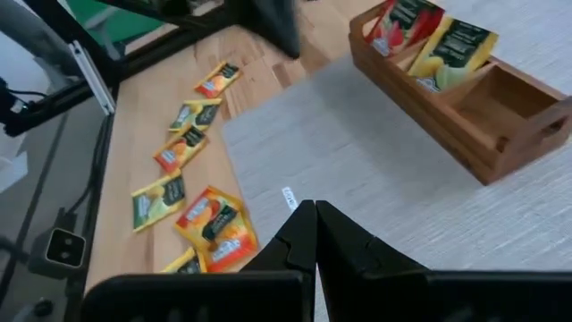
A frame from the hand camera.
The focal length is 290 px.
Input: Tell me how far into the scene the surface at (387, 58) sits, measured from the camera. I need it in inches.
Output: 12.9 inches
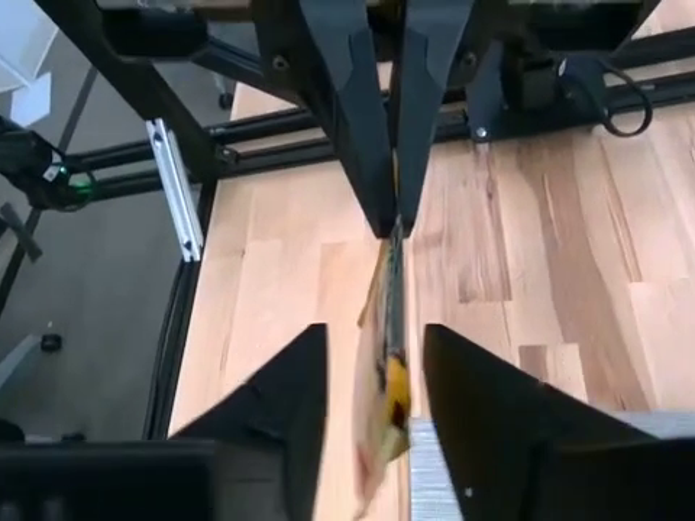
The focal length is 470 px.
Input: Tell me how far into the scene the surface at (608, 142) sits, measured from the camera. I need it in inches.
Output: 17.3 inches
